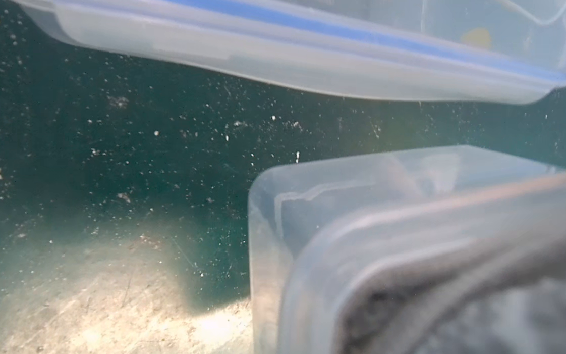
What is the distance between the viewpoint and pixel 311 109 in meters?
0.20

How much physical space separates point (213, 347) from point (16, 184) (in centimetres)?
11.9

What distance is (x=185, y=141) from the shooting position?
0.17 m

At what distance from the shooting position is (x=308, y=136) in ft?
0.64

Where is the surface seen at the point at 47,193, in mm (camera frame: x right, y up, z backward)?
(-100, -7, -144)

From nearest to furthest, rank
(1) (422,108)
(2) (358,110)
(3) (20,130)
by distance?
(3) (20,130) → (2) (358,110) → (1) (422,108)

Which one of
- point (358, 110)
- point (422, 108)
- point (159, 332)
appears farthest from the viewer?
point (422, 108)

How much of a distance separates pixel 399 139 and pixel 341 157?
0.157 feet

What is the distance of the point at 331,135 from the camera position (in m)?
0.20

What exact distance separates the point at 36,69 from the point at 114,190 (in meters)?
0.05

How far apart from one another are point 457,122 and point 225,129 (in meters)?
0.17

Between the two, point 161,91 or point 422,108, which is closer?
point 161,91

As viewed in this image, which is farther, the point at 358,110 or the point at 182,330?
the point at 358,110

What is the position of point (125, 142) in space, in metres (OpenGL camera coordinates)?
(-0.071, 0.014, -0.155)

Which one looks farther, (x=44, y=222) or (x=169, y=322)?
(x=169, y=322)

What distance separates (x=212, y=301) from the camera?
0.18 metres

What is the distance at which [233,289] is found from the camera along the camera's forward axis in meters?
0.18

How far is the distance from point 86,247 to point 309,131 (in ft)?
0.41

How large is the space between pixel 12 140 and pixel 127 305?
0.08 m

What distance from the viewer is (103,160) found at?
0.15 metres

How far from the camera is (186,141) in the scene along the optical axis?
167 millimetres

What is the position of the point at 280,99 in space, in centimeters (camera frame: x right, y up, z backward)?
(-0.2, 3.8, -18.6)

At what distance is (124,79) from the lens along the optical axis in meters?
0.15
